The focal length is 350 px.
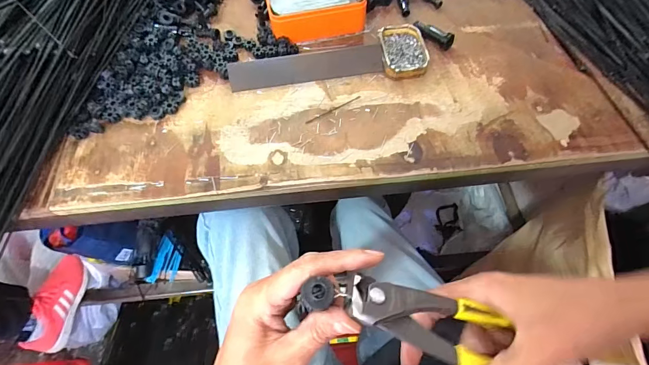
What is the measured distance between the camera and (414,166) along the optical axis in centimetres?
42.8

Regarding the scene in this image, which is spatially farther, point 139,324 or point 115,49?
point 139,324

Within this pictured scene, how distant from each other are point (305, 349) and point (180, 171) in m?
0.308

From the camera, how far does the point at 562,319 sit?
7.61 inches

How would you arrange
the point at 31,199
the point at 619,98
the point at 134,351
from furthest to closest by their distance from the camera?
1. the point at 134,351
2. the point at 619,98
3. the point at 31,199

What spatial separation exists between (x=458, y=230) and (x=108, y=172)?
3.553 ft

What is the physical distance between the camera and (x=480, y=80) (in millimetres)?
490

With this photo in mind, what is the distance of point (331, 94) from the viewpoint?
19.22 inches

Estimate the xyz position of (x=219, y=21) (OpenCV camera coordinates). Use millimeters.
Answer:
(-171, -263, 567)

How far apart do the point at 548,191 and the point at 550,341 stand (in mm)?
848

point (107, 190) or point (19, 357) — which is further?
point (19, 357)

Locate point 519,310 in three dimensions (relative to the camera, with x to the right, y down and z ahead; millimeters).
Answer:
(116, 76, 207)

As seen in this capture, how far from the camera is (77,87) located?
1.529 feet

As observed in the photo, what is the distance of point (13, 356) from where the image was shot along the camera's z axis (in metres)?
1.067

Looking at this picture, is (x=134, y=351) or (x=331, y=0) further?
(x=134, y=351)

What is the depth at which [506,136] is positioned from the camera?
444 millimetres

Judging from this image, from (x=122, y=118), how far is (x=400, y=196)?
99.8 centimetres

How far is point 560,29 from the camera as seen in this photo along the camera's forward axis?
0.531 m

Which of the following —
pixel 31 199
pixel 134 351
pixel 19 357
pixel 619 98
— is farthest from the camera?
pixel 19 357

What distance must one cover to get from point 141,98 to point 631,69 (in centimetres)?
67.5

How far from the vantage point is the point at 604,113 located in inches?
17.62

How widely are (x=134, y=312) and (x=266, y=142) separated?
0.826 meters

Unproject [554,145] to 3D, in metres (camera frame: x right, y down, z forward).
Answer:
(0.288, -0.047, 0.434)
